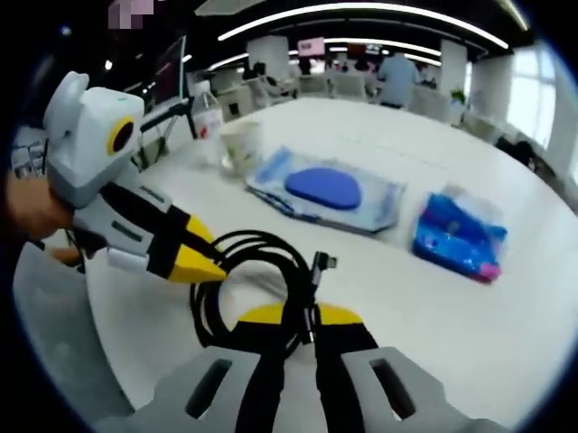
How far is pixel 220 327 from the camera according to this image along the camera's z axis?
13.4 cm

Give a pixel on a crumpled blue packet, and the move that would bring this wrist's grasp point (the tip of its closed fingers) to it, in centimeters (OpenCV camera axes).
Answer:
(456, 230), offset (17.5, -4.3, 3.9)

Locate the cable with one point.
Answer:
(256, 237)

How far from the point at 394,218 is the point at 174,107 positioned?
62.7cm

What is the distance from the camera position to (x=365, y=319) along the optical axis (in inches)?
5.41

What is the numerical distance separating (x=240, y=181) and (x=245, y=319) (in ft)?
0.849

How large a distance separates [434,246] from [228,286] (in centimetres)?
21.7

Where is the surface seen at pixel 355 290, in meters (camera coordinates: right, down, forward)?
(0.052, 0.064, 0.158)

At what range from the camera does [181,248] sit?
121 millimetres

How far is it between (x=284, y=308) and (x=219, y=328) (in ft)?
0.268

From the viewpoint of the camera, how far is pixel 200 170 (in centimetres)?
35.9

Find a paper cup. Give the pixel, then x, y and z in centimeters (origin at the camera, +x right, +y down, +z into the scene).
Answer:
(239, 144), at (-8.8, -11.6, 27.0)

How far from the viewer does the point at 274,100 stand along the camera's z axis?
211.9 cm

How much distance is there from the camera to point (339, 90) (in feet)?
6.811

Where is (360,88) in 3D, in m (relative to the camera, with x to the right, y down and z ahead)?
(0.783, -1.613, 1.861)

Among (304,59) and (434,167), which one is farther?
(304,59)

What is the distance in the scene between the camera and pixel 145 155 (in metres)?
1.346

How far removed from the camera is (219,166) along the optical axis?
359 mm

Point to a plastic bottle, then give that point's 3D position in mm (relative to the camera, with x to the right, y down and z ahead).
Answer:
(206, 113), at (-166, -195, 283)

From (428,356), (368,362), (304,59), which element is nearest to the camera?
(368,362)

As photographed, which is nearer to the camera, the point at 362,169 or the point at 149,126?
the point at 362,169
